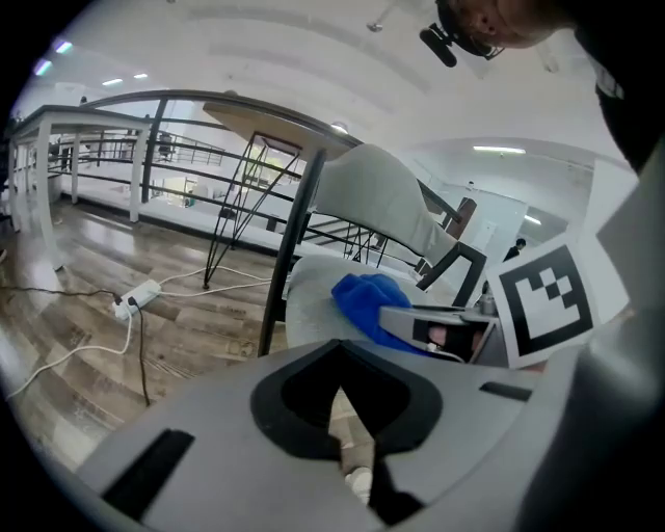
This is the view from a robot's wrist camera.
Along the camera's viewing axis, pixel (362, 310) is 0.191 metres out.
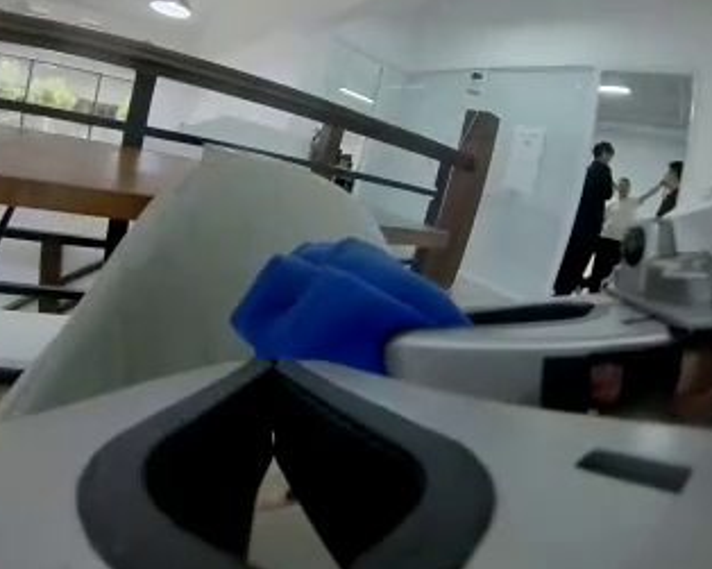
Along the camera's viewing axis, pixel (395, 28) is 3.358 metres out.
